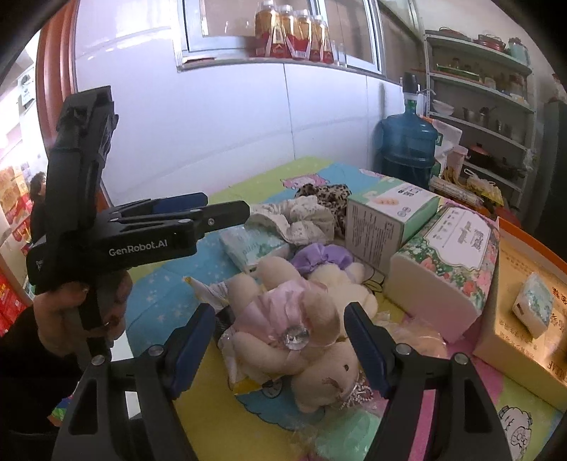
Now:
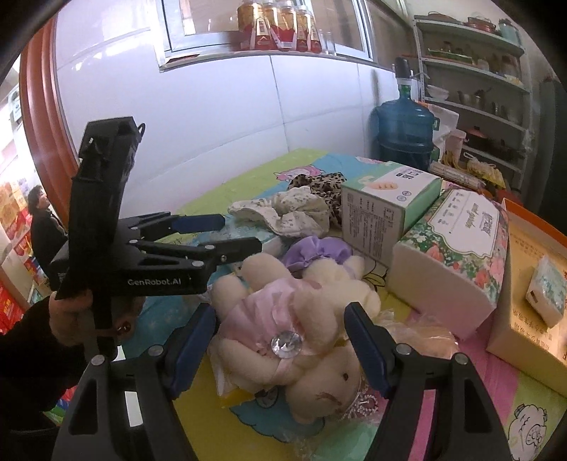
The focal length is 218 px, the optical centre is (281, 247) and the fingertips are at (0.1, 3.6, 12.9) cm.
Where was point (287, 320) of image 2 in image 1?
[298, 316]
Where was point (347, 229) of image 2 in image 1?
[350, 239]
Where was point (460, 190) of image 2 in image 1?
[455, 209]
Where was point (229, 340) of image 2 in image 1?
[243, 334]
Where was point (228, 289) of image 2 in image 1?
[244, 287]
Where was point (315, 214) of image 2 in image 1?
[322, 224]
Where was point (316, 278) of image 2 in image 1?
[321, 281]
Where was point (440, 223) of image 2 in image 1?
[435, 237]
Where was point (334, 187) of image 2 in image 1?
[339, 198]
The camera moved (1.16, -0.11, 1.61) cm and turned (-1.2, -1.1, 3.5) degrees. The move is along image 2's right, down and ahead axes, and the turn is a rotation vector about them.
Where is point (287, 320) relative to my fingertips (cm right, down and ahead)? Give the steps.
In image 1: (298, 316)
Lens distortion: small
With the camera's turn undone = (298, 316) rotated by (1.2, 1.1, -3.5) degrees = (306, 310)
Parallax in x = 306 - 287 = 19 px
Pixels from centre = 306 - 281 = 25 px
Depth = (focal length * move right - pixels from centre * move ahead) / parallax = (218 * 1.16 - 25 * 1.61) / 19 = (252.88 - 40.25) / 19 = 212.63 / 19 = 11.2 cm
Right of the camera = (x - centre x) * depth / focal length = (287 - 281) * 11.2 / 218 = 0.3 cm
Down from the camera = (y - centre y) * depth / focal length = (320 - 247) * 11.2 / 218 = 3.8 cm
Offset = (right, down, depth) - fingertips = (0.3, 3.8, 11.2) - (0.1, 3.6, 12.9) = (0.2, 0.2, -1.7) cm
Would the fingertips close on that exact spot? yes
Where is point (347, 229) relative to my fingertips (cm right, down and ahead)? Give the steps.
In image 1: (350, 239)
Lens distortion: small
With the camera's turn undone = (350, 239) rotated by (1.2, 1.1, -3.5) degrees = (354, 230)
Parallax in x = 354 - 347 = 7 px, too small to triangulate
Depth by eye ~ 20.3 cm
Right of the camera ~ 6.4 cm
Down from the camera ~ -1.8 cm
Offset = (right, down, depth) - fingertips = (6.4, -1.8, 20.3) - (0.1, 3.6, 12.9) = (6.3, -5.4, 7.4) cm
Would the fingertips close on that exact spot? no
